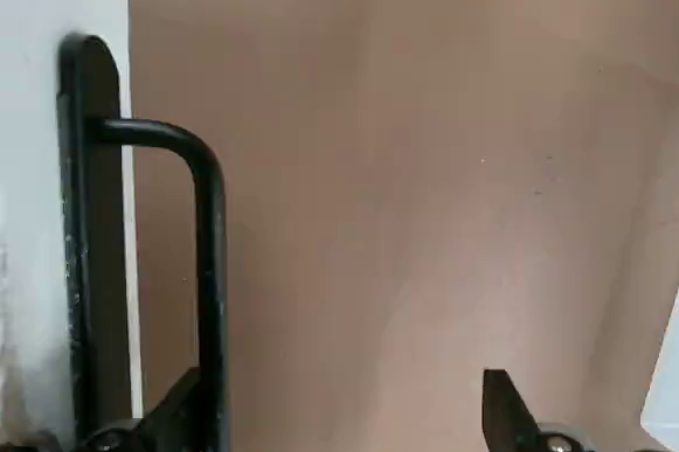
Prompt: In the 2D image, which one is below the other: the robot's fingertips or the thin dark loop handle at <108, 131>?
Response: The robot's fingertips.

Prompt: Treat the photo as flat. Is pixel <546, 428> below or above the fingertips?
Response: Below.

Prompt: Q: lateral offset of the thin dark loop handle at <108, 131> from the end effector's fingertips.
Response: Left 6.0 centimeters.

